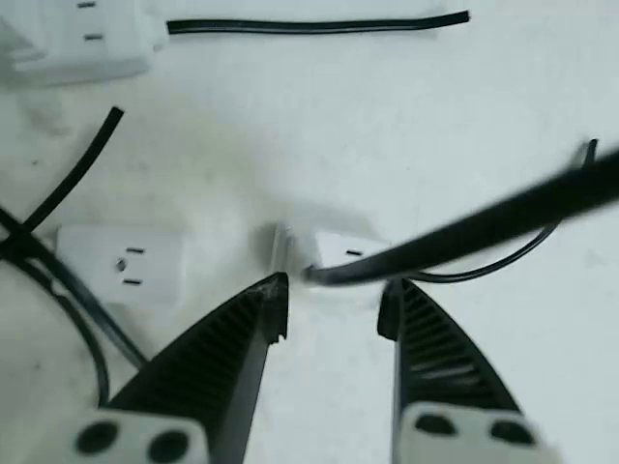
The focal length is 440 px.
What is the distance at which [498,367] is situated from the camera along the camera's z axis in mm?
209

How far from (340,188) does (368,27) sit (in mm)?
71

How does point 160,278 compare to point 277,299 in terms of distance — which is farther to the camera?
point 160,278

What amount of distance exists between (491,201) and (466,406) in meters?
0.145

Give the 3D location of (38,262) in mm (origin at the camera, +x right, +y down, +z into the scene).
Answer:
(-104, 14, 173)

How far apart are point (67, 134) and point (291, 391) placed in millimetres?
142

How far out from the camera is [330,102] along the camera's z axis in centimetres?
19.4

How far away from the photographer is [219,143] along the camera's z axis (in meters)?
0.186

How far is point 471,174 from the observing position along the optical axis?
20.4 cm

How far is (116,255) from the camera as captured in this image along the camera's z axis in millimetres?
179

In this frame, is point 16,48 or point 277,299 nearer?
point 277,299

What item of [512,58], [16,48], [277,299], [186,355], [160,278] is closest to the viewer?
[186,355]

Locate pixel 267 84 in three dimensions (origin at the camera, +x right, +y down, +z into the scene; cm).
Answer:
(-1.6, -6.1, 18.9)

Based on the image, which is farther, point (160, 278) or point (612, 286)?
point (612, 286)

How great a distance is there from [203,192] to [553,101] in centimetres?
16.9

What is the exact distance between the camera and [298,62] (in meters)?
0.191

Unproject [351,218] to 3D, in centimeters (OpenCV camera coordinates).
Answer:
(2.1, -0.3, 19.6)

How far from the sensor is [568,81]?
21.1 cm

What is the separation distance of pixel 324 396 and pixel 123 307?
94 mm

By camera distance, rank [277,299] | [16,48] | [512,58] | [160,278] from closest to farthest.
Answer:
[277,299]
[16,48]
[160,278]
[512,58]

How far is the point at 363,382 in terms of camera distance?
19.8 centimetres

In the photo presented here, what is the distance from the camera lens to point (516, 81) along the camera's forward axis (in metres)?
0.207

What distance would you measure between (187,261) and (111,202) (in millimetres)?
39
